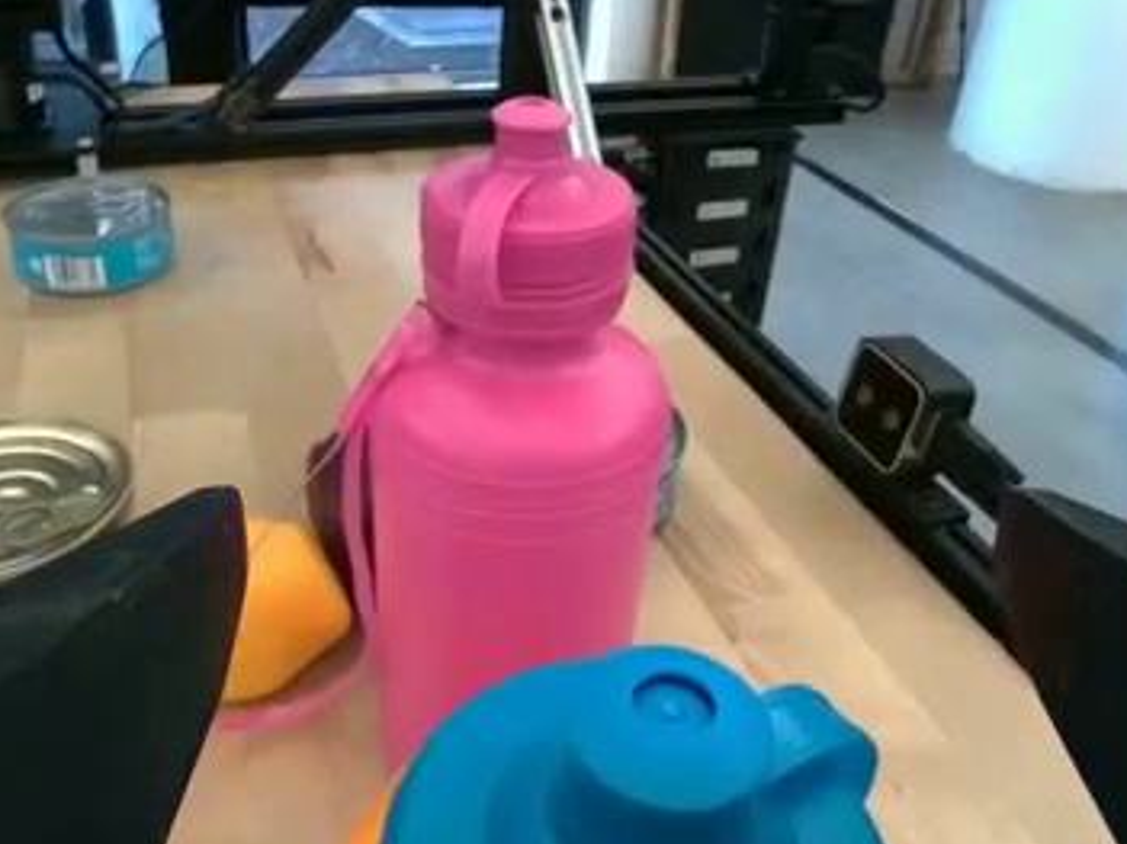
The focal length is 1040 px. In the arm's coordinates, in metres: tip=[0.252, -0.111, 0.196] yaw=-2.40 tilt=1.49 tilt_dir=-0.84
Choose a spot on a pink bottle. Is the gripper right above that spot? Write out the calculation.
Pink bottle: at (512, 460)
Spot straight below the gripper: below the image
Offset right in the image ~ -0.007 m
Offset up in the image ~ 0.104 m
Image right, in the arm's axes = (cos(yaw), sin(yaw)) = (cos(-2.40), sin(-2.40)) = (-0.737, -0.675)
Image up, in the arm's axes = (-sin(yaw), cos(yaw)) = (0.675, -0.737)
Move = offset right * image right + offset up * image up = -0.007 * (-0.737, -0.675) + 0.104 * (0.675, -0.737) = (0.075, -0.072) m
New position = tip + move = (0.252, -0.111) + (0.075, -0.072) = (0.327, -0.183) m
Length of the move = sqrt(0.075**2 + (-0.072)**2) = 0.104 m
Lined up (within 0.02 m)? 0.104 >= 0.02, so no
